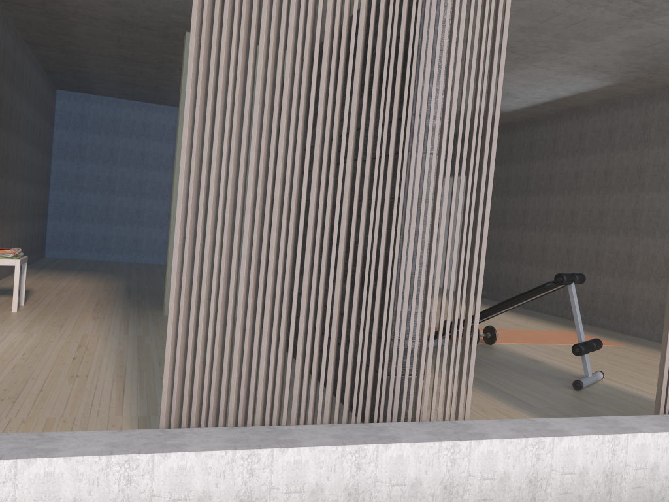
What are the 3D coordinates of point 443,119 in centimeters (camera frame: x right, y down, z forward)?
(38, -46, 204)

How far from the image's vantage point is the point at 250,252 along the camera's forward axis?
1866 mm

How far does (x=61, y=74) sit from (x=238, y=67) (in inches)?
308

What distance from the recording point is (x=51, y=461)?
150 cm

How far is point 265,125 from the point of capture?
1.82 meters

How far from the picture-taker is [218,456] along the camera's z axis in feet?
5.37

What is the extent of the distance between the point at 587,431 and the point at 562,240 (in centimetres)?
603

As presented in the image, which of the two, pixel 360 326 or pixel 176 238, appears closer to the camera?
pixel 176 238

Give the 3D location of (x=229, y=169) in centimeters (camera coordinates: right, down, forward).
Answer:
(-33, -25, 180)

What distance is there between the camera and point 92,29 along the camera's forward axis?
241 inches

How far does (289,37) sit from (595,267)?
20.8ft

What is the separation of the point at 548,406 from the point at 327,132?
2306mm

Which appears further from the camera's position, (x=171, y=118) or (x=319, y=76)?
(x=171, y=118)

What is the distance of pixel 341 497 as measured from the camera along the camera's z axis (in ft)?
5.80

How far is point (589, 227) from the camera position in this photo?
7270 millimetres

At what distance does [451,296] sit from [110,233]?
8924mm

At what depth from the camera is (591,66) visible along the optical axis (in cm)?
586

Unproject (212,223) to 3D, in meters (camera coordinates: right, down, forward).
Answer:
(-0.38, -0.09, 1.80)

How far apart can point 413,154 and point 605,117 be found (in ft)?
20.1

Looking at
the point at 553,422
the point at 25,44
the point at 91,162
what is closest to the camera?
the point at 553,422

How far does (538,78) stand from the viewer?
21.1ft

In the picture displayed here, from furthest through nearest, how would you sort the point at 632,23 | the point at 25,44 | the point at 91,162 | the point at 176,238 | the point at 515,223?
the point at 91,162 → the point at 515,223 → the point at 25,44 → the point at 632,23 → the point at 176,238

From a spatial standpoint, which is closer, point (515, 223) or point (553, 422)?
point (553, 422)
